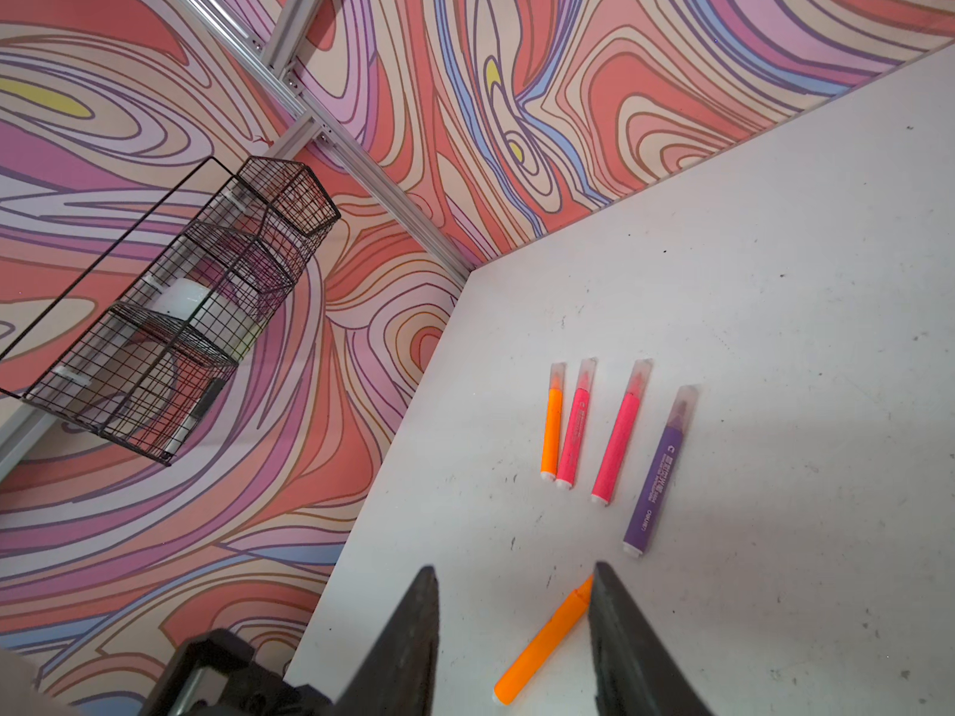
### Nearest to the fingers out of the translucent pen cap at column 687, row 394 and the orange pen at column 559, row 366?
Options: the orange pen | the translucent pen cap
the translucent pen cap

### how far is the hot pink pen at column 635, row 389 in front of gripper along the direction its pointing
Options: 166 millimeters | 268 millimeters | 103 millimeters | 433 millimeters
268 millimeters

### Measured only along the gripper's pointing direction, how far away from the fingertips is the purple pen at column 643, row 523?
Options: 162 millimeters | 74 millimeters
162 millimeters

### how far is the purple pen at column 643, row 523 off the gripper centerline, left or right?
Options: 101 millimeters to the right | 101 millimeters to the left
101 millimeters to the right

